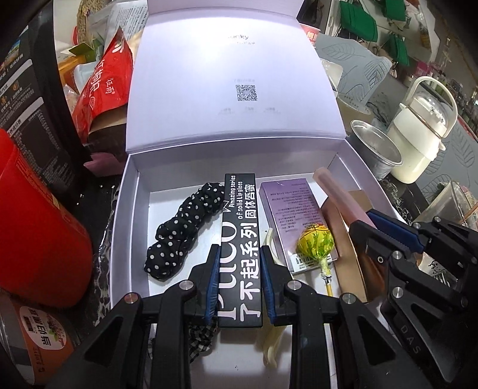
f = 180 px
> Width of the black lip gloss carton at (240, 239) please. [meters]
Approximately 0.023 meters.
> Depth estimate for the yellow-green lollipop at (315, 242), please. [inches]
Close to 4.7 inches.
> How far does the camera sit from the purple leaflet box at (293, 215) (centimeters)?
Estimated at 15.6 centimeters.
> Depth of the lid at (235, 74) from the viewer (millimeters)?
Roughly 145 millimeters.
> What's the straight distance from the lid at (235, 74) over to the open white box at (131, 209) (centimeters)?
My estimate is 15.3 centimeters.
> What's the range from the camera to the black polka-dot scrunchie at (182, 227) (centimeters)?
Roughly 13.5 centimeters.
